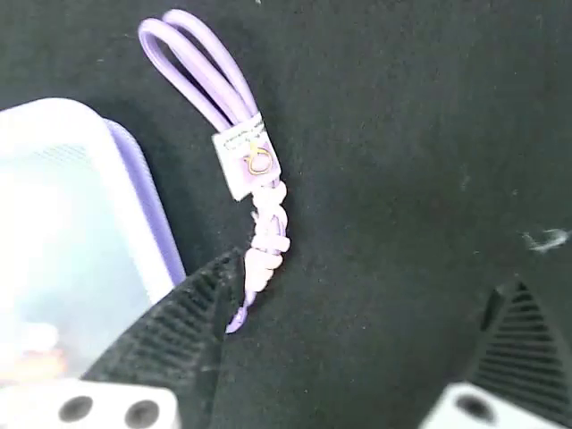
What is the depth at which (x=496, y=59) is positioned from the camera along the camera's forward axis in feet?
0.650

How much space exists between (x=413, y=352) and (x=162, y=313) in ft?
0.497

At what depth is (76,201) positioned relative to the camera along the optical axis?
7.23 inches

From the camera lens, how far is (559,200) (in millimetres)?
208

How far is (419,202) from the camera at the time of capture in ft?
0.659

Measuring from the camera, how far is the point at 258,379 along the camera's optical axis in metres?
0.202

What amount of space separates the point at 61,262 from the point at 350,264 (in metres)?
0.136

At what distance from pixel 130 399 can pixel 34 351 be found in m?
0.147

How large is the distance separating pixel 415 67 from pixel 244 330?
152 mm

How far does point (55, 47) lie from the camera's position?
0.175 metres

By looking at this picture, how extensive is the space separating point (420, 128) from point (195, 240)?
0.400ft

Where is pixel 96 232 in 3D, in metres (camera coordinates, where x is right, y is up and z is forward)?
(-0.090, -0.008, 0.186)

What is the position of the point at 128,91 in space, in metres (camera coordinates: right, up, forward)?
(-0.073, 0.055, 0.181)

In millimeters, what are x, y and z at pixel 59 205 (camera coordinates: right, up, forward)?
(-105, 4, 183)

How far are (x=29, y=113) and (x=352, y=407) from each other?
0.199 m

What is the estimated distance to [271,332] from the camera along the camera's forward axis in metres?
0.200

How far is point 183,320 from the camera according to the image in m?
0.100

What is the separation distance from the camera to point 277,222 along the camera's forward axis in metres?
0.178
